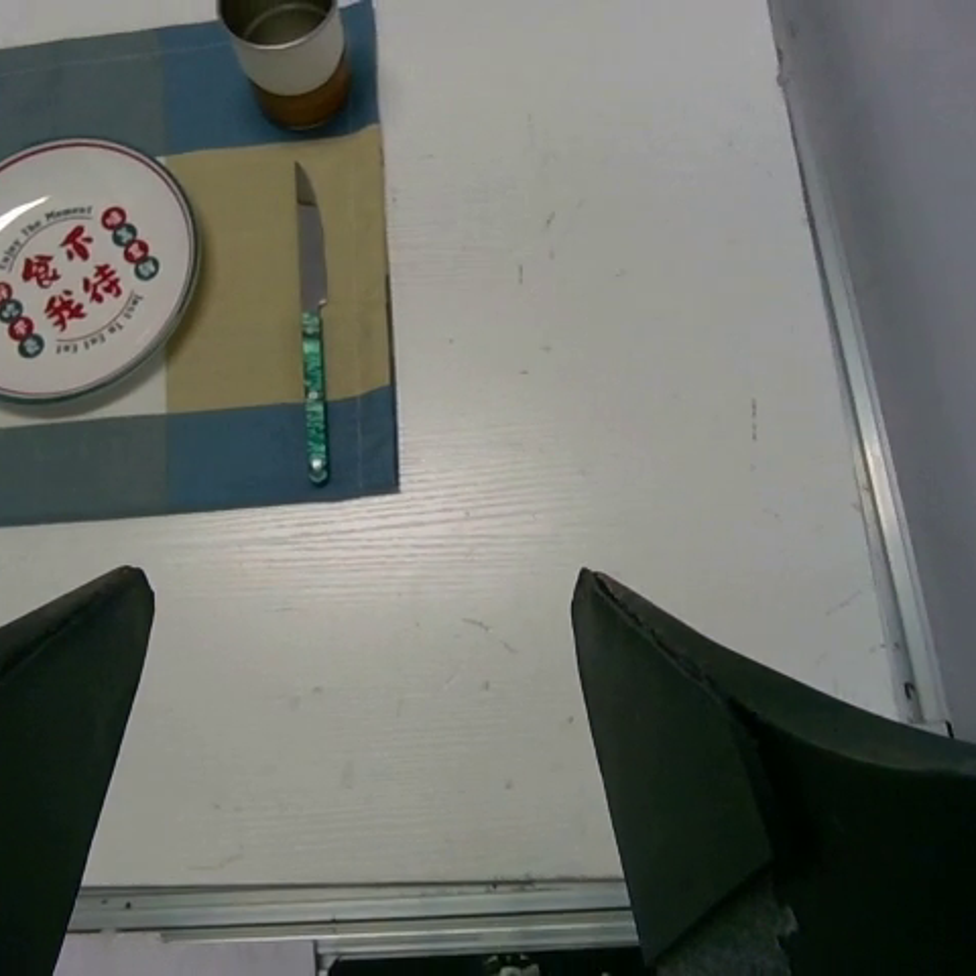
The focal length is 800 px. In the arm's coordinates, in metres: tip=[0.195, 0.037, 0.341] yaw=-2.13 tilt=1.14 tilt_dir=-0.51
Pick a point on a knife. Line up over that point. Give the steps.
Knife: at (312, 326)
Going straight down, the gripper lands at: (445, 665)
Offset right in the picture ≈ -0.085 m
Offset up in the picture ≈ 0.216 m
Picture right, in the arm's axes = (cos(yaw), sin(yaw)) = (cos(-2.13), sin(-2.13)) = (-0.531, -0.848)
Picture up, in the arm's axes = (-sin(yaw), cos(yaw)) = (0.848, -0.531)
Move = offset right × picture right + offset up × picture up = -0.085 × (-0.531, -0.848) + 0.216 × (0.848, -0.531) = (0.228, -0.043) m
New position = tip + move = (0.195, 0.037) + (0.228, -0.043) = (0.423, -0.006) m
Length of the move = √(0.228² + (-0.043)²) = 0.232 m
Already lined up (within 0.02 m)? 0.232 ≥ 0.02, so no
